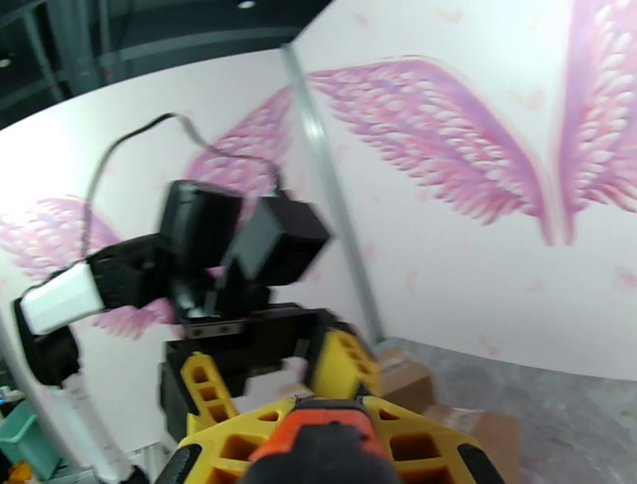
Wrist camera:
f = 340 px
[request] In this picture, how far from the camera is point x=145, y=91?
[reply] Approx. 74.0 cm.
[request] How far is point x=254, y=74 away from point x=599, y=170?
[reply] Approx. 90.9 cm.
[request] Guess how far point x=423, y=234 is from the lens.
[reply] Approx. 75.7 cm.
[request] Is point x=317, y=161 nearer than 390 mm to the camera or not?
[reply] No.
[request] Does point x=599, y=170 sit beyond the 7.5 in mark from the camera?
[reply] Yes.
